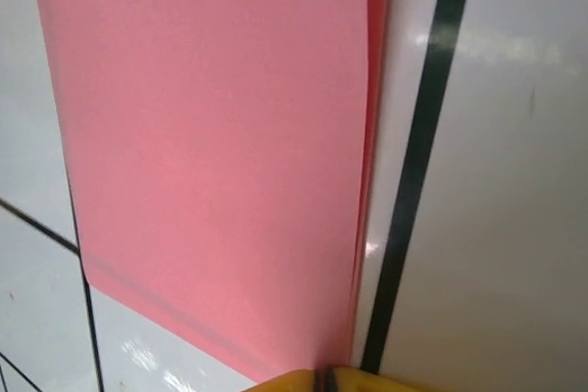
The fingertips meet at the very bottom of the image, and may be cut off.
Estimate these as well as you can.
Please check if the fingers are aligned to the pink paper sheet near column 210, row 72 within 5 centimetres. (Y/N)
N.
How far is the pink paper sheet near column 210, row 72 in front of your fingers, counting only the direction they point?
2.0 centimetres.
